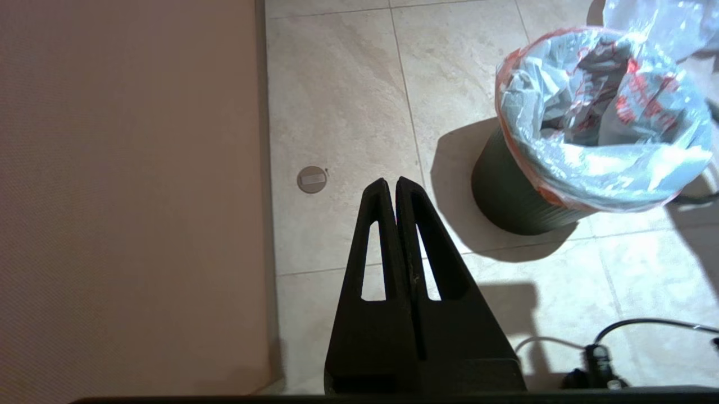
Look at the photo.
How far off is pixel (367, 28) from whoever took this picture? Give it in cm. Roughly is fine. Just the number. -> 89
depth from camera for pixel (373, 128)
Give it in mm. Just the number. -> 781
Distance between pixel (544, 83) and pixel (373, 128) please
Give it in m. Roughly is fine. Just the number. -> 0.38
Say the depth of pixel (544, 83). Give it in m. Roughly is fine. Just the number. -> 0.47
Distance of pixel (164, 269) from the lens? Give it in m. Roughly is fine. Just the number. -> 0.34
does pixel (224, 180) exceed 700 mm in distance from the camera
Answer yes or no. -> no
